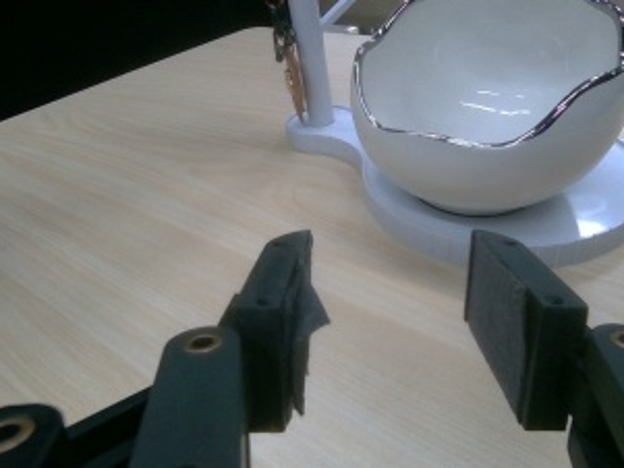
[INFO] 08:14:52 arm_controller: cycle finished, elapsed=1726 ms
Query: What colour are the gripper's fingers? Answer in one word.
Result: Black
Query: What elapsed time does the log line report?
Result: The log line reports an elapsed time of 1726 ms.
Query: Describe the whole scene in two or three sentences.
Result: A white bowl with a wavy, shiny silver rim sits on a pale, curved base on a light wood-grain table. An upright post rises from the same base, with a small brownish item hanging beside it. Two dark gripper fingers reach in from the bottom of the view, open and holding nothing.
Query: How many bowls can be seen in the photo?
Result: There is one bowl.
Query: I want to know how far the point at (x=212, y=460) is from the camera. Answer in inches. Leave out the unit.
Result: 2.0
Query: At what distance from the camera does the point at (x=30, y=15) appear in inches? Leave out the unit.
Result: 25.7
